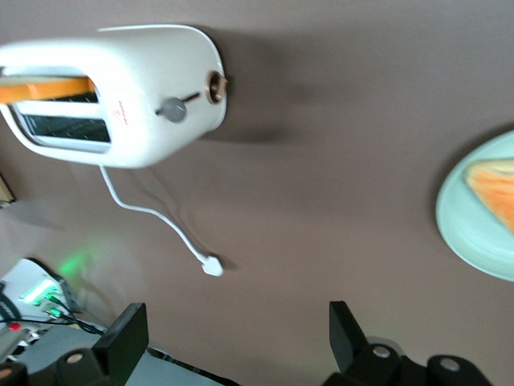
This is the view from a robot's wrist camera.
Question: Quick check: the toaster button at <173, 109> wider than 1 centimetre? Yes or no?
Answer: yes

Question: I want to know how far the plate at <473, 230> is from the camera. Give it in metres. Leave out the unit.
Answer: 0.37

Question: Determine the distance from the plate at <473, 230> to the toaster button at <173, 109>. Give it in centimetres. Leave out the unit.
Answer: 37

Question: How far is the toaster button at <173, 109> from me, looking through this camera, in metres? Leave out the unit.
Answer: 0.29

